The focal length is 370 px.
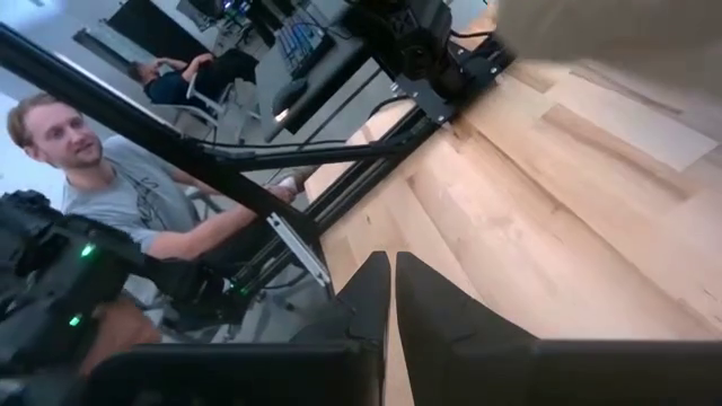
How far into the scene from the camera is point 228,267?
75.1 centimetres

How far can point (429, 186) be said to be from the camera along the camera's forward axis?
568 mm

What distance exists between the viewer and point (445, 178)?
1.818 feet

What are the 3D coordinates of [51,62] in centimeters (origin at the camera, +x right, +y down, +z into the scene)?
(-36.1, -16.9, 42.6)

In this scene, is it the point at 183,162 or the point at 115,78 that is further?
the point at 115,78

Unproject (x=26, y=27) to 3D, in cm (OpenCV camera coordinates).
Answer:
(-355.2, -191.5, 389.4)

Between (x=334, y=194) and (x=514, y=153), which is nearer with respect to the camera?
(x=514, y=153)

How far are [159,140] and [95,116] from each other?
7.8cm

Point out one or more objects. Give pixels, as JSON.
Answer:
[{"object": "seated person", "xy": [124, 185]}]

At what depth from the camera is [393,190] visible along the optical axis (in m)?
0.622

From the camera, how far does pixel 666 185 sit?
1.164 feet

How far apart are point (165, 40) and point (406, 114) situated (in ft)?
14.930

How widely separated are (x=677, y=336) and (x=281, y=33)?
128.8 cm

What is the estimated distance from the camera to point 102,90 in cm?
46.1

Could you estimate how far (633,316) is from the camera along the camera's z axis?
0.323 metres

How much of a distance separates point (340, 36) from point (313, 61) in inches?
3.67

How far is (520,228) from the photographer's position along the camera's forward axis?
0.435 metres

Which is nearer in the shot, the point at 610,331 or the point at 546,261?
the point at 610,331
